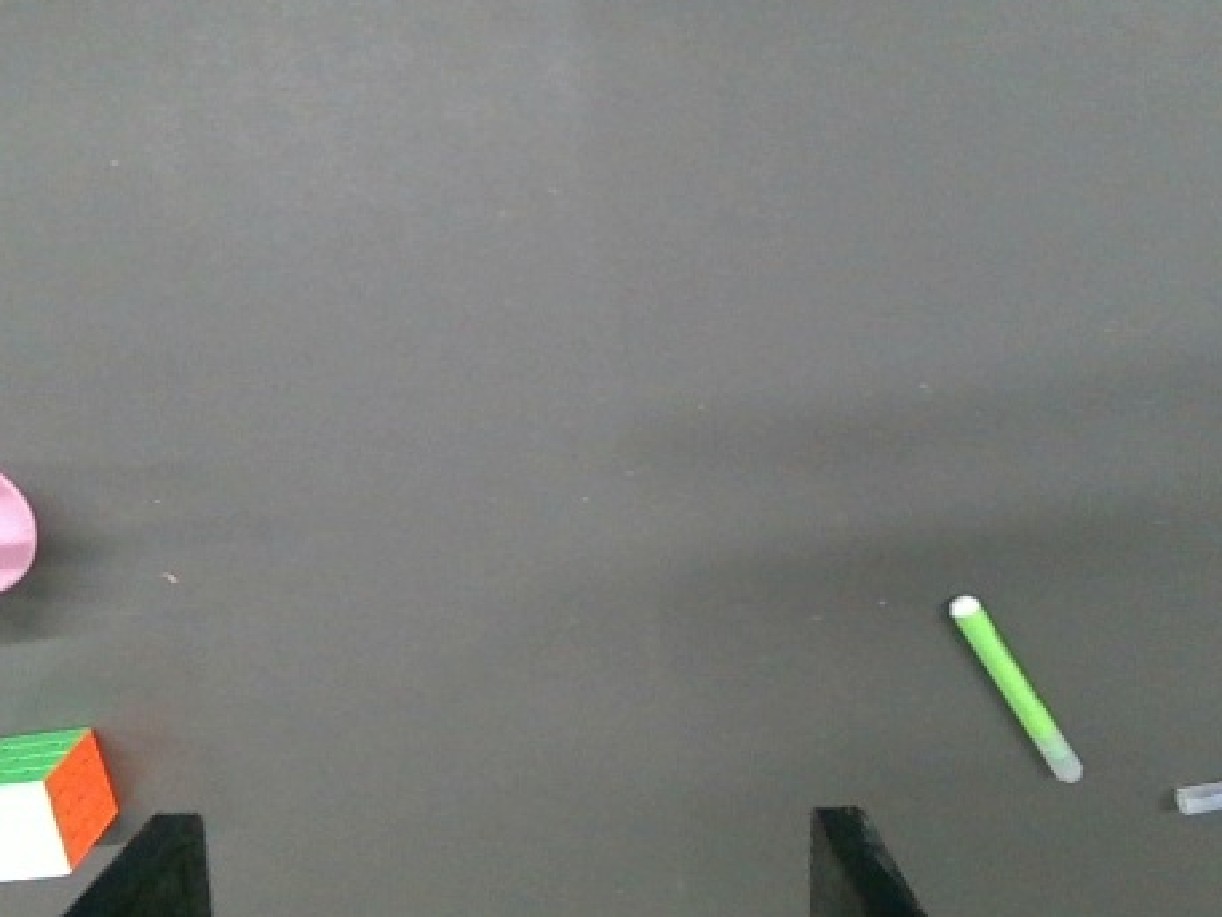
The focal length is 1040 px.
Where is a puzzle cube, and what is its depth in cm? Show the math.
Pixel: (30, 806)
Edge pixels: (8, 739), (49, 875)
Span in the image = √((49 − 8)² + (875 − 739)²) = 142 px
Actual span ≈ 8.3 cm
Distance = focal length × actual span ÷ span in the image = 1040 × 8.3 ÷ 142 = 60.8 cm
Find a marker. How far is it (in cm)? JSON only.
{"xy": [971, 618], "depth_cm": 56.3}
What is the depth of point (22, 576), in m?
0.58
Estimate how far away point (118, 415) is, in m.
0.56
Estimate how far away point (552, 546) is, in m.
0.57
